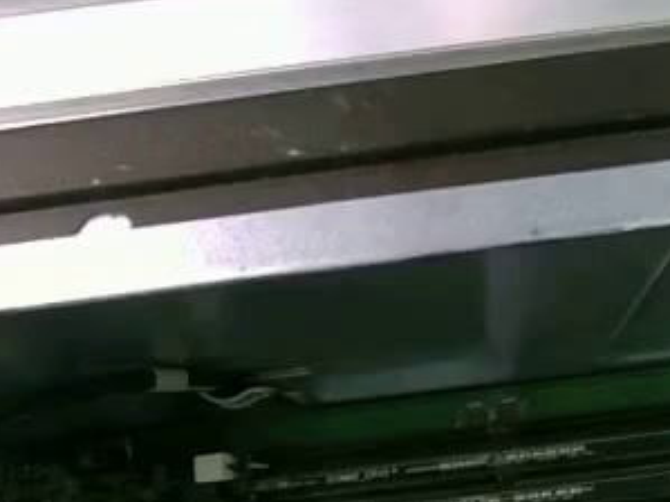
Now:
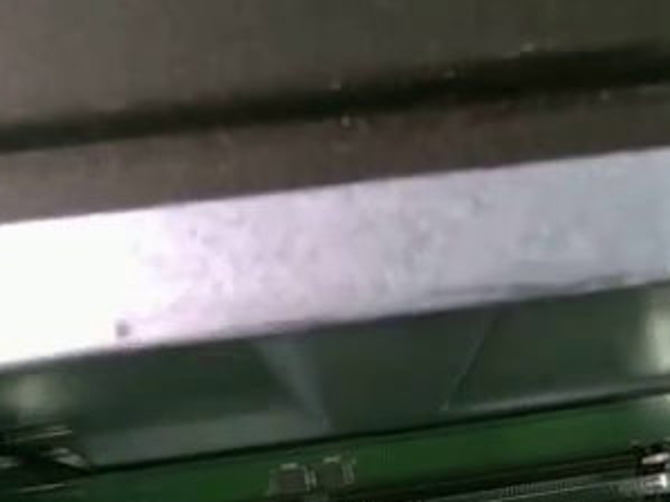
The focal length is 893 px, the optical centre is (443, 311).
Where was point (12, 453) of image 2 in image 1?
[271, 385]
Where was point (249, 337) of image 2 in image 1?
[593, 235]
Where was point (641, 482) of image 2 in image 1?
out of view
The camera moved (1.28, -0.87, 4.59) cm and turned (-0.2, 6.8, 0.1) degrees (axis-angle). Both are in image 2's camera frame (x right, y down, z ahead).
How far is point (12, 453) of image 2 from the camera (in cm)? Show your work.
Match in image 1: (271, 385)
Lens distortion: small
Corrected for the turn = (271, 385) rotated by (0.2, -6.8, -0.1) degrees = (158, 384)
Shift in x = 158 - 12 = 146 px
Pixels from centre = 158 - 443 = -285 px
Depth = (focal length · move right - pixels from centre · move ahead) / shift = (893 · 1.28 - (-285) · 4.59) / 146 = (1143.04 - (-1308.15)) / 146 = 2451.19 / 146 = 16.8 cm
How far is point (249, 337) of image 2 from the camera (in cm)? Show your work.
Match in image 1: (593, 235)
Lens distortion: small
Corrected for the turn = (593, 235) rotated by (0.2, -6.8, -0.1) degrees = (486, 233)
Shift in x = 486 - 249 = 237 px
Pixels from centre = 486 - 443 = 43 px
Depth = (focal length · move right - pixels from centre · move ahead) / shift = (893 · 1.28 - 43 · 4.59) / 237 = (1143.04 - 197.37) / 237 = 945.67 / 237 = 4.0 cm
